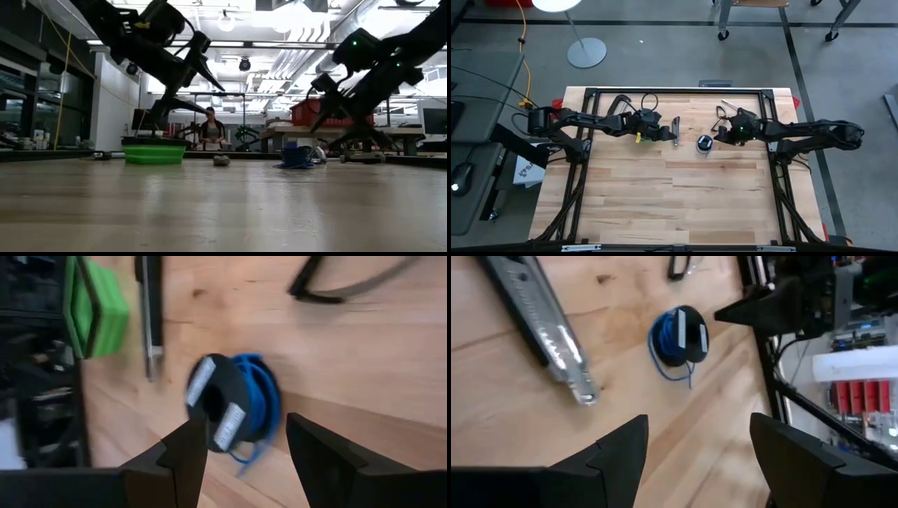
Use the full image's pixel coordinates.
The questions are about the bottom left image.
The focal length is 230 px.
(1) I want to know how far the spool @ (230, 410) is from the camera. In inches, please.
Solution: 5.7 in, roughly.
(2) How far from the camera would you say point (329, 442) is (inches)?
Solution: Approximately 2.8 in.
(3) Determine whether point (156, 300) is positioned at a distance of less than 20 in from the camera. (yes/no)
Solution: yes
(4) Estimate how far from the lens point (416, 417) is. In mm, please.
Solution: About 106 mm from the camera.
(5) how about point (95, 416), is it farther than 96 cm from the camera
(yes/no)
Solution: no
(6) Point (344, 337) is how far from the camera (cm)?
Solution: I'd say 12.4 cm.
